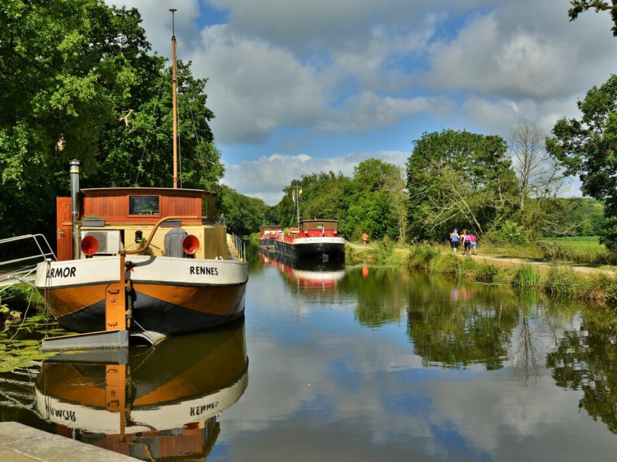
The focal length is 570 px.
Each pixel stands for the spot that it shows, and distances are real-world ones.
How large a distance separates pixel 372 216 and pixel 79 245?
45.6 metres

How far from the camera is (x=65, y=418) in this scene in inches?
289

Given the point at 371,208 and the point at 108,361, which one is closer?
the point at 108,361

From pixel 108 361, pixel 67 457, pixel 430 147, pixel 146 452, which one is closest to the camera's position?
pixel 67 457

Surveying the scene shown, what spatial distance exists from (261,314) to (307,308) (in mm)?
1721

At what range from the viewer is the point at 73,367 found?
387 inches

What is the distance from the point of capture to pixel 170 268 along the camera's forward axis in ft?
36.1

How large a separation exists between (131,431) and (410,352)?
6115 millimetres

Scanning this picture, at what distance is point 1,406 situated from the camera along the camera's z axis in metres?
7.63

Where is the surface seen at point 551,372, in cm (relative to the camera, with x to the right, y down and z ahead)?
(415, 242, 976)

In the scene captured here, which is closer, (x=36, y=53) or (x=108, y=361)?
(x=108, y=361)

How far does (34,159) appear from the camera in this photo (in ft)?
56.2

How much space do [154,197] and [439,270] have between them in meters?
17.8

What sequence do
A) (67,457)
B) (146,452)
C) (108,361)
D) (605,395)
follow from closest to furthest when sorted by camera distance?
(67,457) < (146,452) < (605,395) < (108,361)

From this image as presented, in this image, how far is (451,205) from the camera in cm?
3924

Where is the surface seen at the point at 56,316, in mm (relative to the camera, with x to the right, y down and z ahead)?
(-5222, 1769, 11785)

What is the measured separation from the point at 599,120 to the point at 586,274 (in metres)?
12.8

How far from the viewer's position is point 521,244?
3127 cm

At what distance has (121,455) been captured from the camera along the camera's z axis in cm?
471

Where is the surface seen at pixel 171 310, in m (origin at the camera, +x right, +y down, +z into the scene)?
(-2.75, 1.59, 11.45)

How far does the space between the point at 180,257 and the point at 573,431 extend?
784cm

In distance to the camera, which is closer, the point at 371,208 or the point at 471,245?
the point at 471,245

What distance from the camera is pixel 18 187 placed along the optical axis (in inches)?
687
